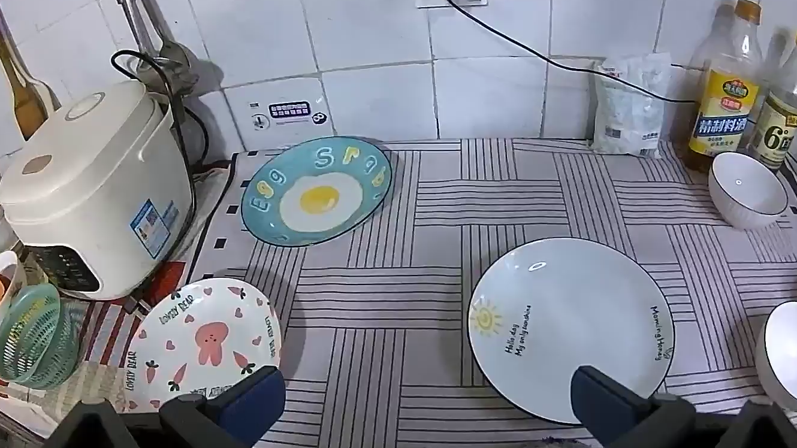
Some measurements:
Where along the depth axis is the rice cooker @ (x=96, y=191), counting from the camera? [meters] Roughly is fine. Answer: Approximately 0.39m.
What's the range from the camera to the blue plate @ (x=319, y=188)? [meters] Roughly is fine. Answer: Approximately 0.58m.
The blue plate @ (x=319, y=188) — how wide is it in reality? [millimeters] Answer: Approximately 200mm.
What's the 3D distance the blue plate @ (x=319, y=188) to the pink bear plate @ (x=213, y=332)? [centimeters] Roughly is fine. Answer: Approximately 23cm.
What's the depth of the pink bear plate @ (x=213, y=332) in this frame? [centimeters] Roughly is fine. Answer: Approximately 46cm.
